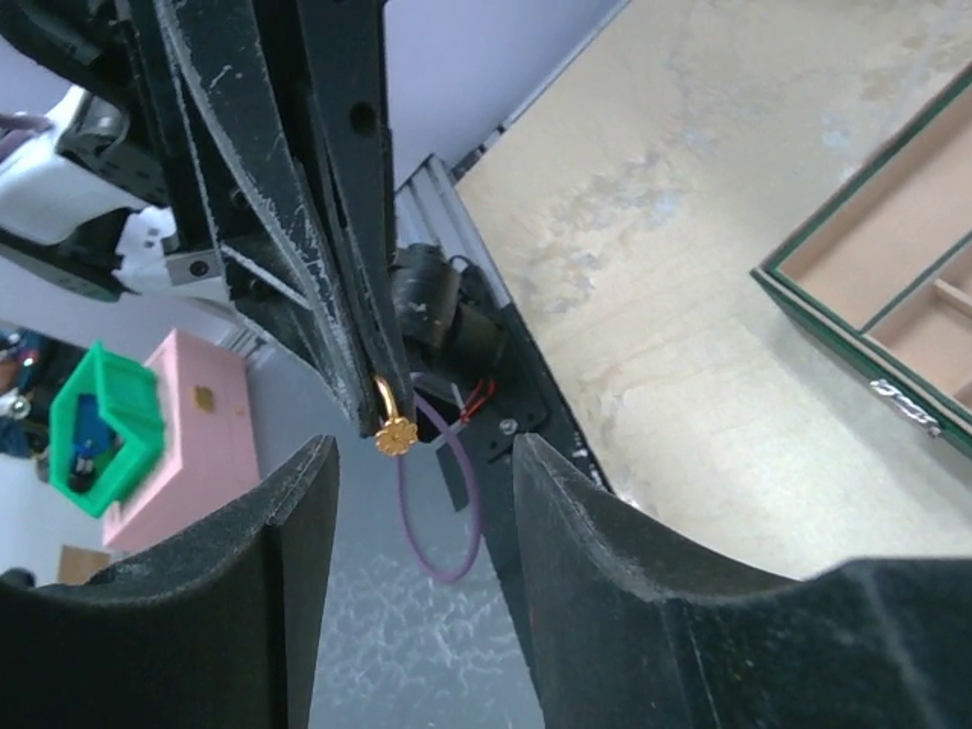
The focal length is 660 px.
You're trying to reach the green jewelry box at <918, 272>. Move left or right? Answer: right
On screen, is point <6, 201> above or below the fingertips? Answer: above
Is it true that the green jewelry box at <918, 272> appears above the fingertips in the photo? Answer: yes
